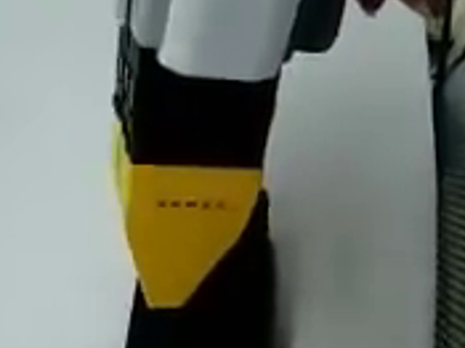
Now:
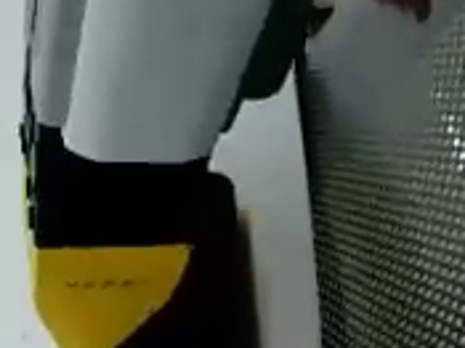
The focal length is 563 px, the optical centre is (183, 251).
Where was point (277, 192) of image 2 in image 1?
[408, 205]
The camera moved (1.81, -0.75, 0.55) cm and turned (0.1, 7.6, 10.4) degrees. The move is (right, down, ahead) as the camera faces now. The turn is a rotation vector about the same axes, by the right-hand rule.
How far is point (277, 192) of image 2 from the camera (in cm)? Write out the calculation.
Same point in image 1: (408, 205)
Lens distortion: too large to triangulate
Depth ~ 19.5 cm
